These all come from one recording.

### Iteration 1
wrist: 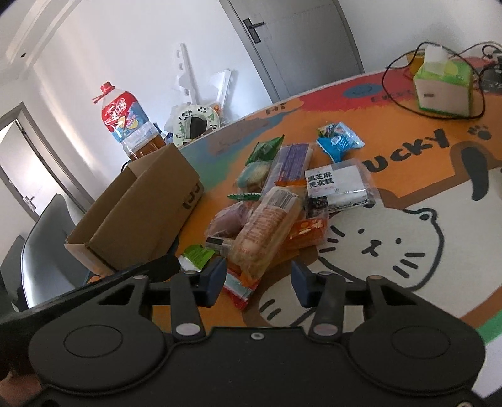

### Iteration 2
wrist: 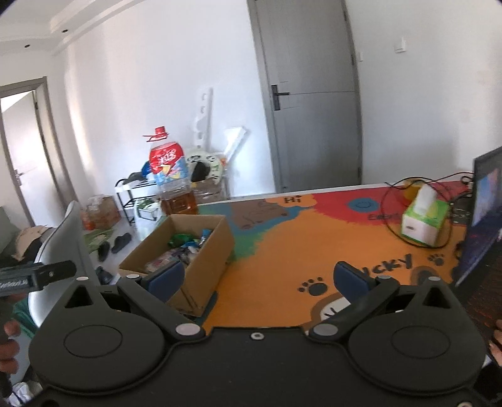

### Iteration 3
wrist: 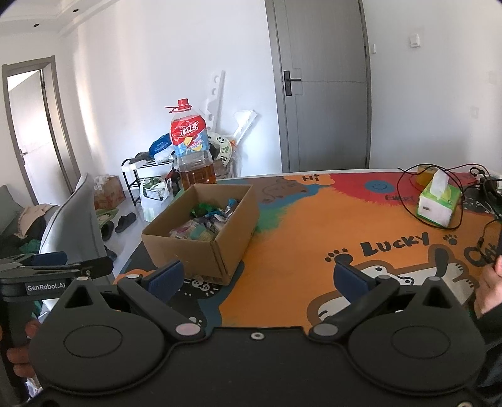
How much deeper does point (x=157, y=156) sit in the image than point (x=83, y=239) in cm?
Around 155.1 centimeters.
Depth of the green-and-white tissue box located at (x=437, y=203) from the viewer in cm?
Around 41.4 centimeters.
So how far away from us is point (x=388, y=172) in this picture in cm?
Around 70.3 centimeters.
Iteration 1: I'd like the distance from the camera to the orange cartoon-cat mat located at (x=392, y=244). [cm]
Around 17.3 centimeters.
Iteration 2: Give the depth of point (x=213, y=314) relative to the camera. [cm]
Around 37.1 centimeters.
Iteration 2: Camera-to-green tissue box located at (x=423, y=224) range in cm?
Around 40.8 centimeters.
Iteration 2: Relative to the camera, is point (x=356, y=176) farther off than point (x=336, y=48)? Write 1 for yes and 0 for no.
1
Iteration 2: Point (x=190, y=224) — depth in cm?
Around 51.5 centimeters.
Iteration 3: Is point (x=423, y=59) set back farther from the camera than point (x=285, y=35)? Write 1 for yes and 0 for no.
0
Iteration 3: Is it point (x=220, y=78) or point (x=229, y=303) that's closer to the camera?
Point (x=229, y=303).
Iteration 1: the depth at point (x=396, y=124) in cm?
Around 28.8 centimeters.
